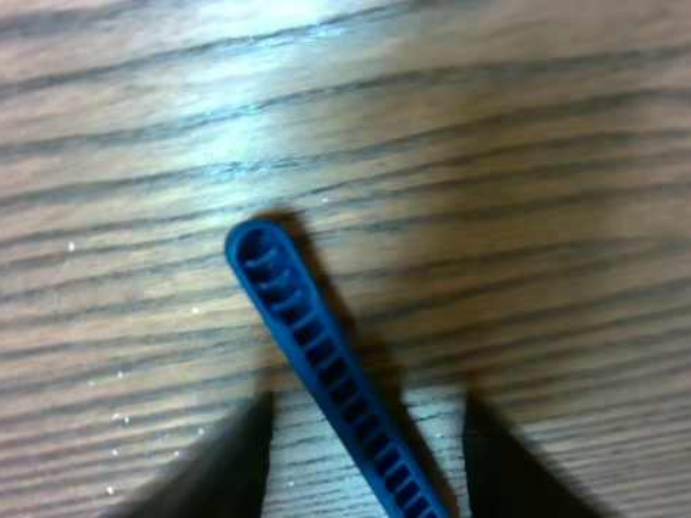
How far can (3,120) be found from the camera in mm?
82

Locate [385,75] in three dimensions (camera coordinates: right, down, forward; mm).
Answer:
(7, -30, 76)

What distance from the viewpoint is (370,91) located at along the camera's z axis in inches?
3.01

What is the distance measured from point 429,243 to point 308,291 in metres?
0.023

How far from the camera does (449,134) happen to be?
0.255 ft

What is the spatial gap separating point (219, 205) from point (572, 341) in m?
0.071

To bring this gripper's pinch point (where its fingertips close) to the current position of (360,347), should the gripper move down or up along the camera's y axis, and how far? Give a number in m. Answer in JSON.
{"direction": "up", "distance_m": 0.017}

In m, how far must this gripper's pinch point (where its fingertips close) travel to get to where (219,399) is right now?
0.029

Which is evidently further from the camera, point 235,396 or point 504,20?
point 235,396

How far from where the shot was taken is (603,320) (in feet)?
0.282

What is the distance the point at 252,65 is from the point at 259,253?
32 millimetres

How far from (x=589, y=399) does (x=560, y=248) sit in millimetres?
33

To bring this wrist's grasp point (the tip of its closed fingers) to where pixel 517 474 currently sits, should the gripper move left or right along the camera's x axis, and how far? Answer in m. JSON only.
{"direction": "right", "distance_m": 0.021}

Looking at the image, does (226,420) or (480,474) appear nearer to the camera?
(480,474)

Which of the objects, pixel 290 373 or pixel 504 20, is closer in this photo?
pixel 504 20

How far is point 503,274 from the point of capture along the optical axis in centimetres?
8.5

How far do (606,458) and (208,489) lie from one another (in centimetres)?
8.1

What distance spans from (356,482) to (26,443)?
74 millimetres

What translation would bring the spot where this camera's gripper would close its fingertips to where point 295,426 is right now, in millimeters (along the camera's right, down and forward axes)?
(-13, 1, 4)

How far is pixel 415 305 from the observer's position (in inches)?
3.46

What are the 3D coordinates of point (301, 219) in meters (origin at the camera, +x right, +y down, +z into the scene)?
(-0.008, -0.007, 0.084)

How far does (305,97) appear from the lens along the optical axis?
7.8 cm

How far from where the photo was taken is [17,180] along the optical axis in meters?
0.086

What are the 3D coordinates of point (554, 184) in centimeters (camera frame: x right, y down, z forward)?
(3.6, -1.3, 7.9)

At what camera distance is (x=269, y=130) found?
0.261 ft
